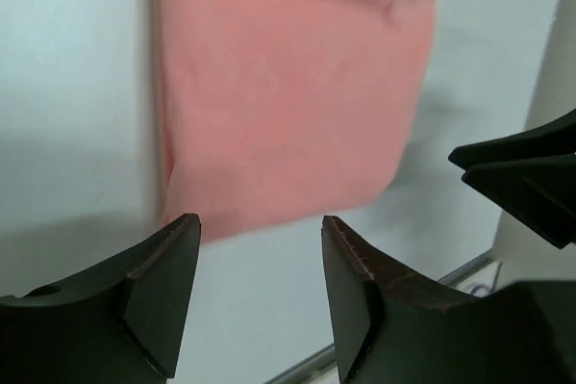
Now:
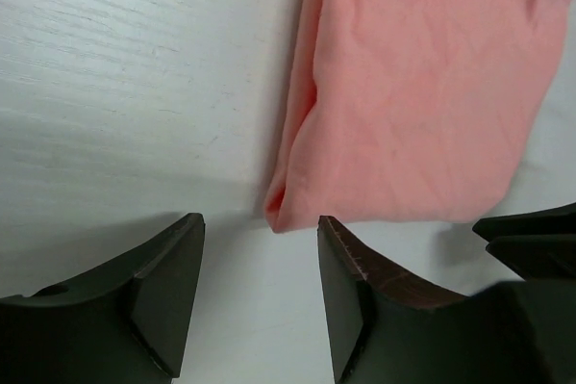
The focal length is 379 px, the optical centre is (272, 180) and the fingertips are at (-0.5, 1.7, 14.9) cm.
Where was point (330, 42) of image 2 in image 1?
[175, 110]
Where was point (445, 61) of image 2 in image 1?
[300, 89]
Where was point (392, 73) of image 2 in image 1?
[244, 116]
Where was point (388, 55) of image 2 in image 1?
[235, 102]
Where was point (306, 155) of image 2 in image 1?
[178, 201]
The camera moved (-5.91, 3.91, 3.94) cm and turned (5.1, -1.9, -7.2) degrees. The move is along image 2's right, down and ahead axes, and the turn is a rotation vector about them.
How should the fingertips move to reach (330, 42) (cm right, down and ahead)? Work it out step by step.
Match in image 1: (175, 110)
Lens distortion: small
Corrected for the turn = (175, 110) rotated by (-5.1, 1.9, 7.2) degrees = (197, 134)
Shift in x = 197 - 330 = -133 px
Pixels from centre = 197 - 272 = -75 px
Depth = (focal length × move right - pixels from centre × move ahead) / shift = (379 × (-5.91) - (-75) × 3.94) / (-133) = (-2239.89 - (-295.5)) / (-133) = -1944.39 / (-133) = 14.6 cm
Right of the camera = (x - centre x) × depth / focal length = (330 - 272) × 14.6 / 379 = 2.2 cm
Down from the camera = (y - centre y) × depth / focal length = (42 - 180) × 14.6 / 379 = -5.3 cm
From the fingertips = (right, down, depth) - fingertips = (2.2, -5.3, 14.6) - (-0.5, 1.7, 14.9) = (2.7, -7.0, -0.3) cm
Between the fingers? no
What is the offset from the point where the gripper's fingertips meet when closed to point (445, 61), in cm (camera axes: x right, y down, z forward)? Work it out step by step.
Match in image 1: (300, 89)
Lens distortion: small
Corrected for the turn = (300, 89) rotated by (-5.1, 1.9, 7.2) degrees = (321, 129)
Shift in x = 321 - 445 = -124 px
Pixels from centre = 321 - 272 = 49 px
Depth = (focal length × move right - pixels from centre × move ahead) / shift = (379 × (-5.91) - 49 × 3.94) / (-124) = (-2239.89 - 193.06) / (-124) = -2432.95 / (-124) = 19.6 cm
Right of the camera ≈ 9.1 cm
Down from the camera ≈ -6.3 cm
From the fingertips = (right, down, depth) - fingertips = (9.1, -6.3, 19.6) - (-0.5, 1.7, 14.9) = (9.6, -8.0, 4.7) cm
Between the fingers? no
